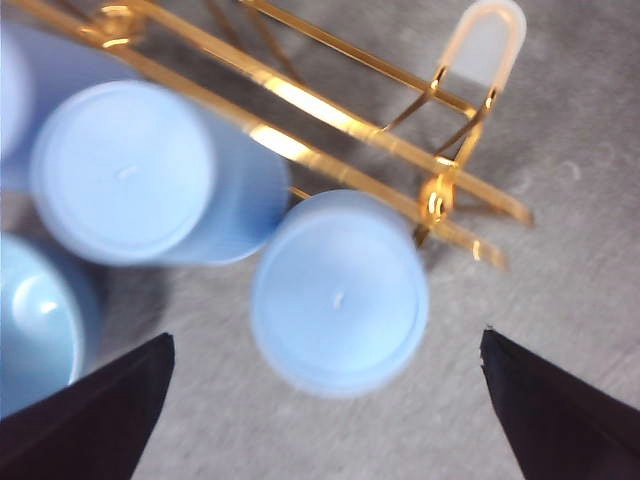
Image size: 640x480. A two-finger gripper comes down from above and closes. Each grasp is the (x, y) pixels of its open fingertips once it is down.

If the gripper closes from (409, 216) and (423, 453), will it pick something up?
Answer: No

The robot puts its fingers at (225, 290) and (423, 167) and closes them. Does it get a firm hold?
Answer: Yes

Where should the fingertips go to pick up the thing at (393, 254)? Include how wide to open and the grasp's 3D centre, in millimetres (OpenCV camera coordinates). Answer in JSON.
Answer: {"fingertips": [[246, 243], [448, 312]], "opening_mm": 79, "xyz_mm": [7, 14, 167]}

